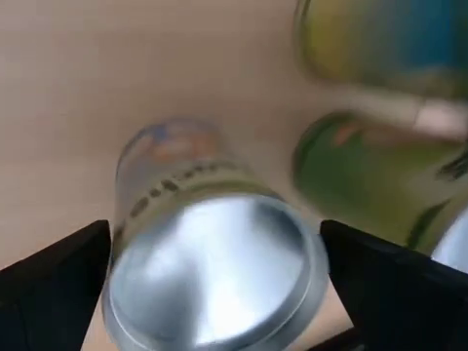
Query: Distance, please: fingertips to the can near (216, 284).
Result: About 17 mm.
